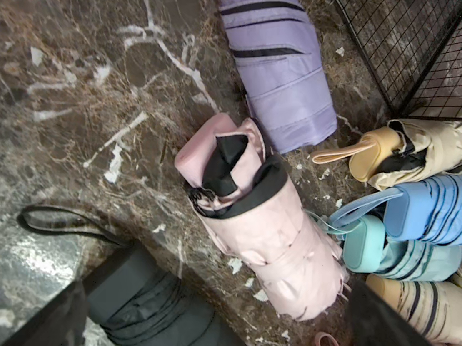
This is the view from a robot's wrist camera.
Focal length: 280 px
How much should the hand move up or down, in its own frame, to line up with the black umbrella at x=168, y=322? Down: 4.3 in.
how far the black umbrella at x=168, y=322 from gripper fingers 5.1 in.
